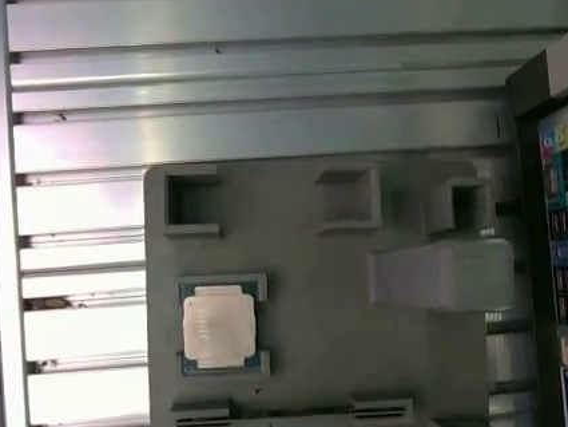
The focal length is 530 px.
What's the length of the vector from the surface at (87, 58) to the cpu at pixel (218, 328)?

19.4 centimeters

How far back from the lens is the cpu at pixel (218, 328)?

31.3 centimeters

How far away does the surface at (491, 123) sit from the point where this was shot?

36.7 centimeters

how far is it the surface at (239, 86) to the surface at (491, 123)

17.1 centimeters

